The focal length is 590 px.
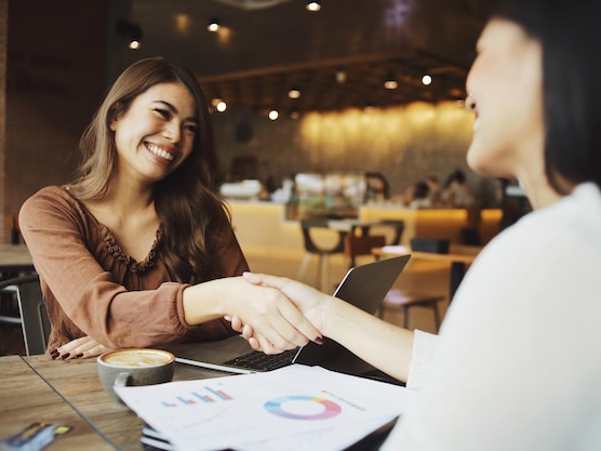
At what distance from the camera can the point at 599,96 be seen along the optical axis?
1.88 ft

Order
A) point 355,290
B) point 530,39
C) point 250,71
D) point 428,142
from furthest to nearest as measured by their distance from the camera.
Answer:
1. point 428,142
2. point 250,71
3. point 355,290
4. point 530,39

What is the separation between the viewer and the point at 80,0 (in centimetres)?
882

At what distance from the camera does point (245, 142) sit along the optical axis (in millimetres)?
18188

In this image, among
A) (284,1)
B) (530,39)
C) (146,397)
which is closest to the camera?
(530,39)

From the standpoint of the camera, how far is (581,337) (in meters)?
0.52

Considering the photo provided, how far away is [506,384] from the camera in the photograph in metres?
0.53

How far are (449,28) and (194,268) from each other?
849cm

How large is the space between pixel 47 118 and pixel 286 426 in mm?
9357

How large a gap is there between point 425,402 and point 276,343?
67 cm

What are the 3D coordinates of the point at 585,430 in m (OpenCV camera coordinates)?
(0.26, 0.19, 0.54)

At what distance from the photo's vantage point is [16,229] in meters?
6.10

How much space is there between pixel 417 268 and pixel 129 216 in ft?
28.5

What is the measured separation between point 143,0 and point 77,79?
159 cm

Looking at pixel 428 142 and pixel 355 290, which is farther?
pixel 428 142

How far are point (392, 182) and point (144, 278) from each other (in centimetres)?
1426

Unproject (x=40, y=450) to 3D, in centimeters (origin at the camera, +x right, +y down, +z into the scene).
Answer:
(-33, 29, 76)

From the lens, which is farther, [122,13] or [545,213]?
[122,13]

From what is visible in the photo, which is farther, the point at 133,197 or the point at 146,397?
the point at 133,197

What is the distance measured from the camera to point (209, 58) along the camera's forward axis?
34.4 feet

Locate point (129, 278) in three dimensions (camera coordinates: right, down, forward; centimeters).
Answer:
(-49, 15, 169)

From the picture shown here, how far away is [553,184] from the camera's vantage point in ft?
2.17

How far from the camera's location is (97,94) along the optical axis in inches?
363
